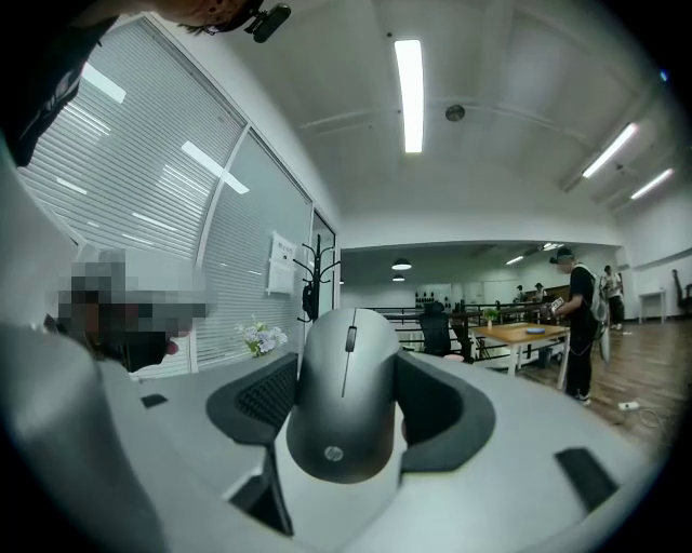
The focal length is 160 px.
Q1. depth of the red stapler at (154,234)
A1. No red stapler in this image.

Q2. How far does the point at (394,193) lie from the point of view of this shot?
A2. Around 2.76 metres.

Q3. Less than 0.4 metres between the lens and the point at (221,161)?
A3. No.

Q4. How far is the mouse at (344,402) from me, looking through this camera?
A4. Around 0.07 metres.

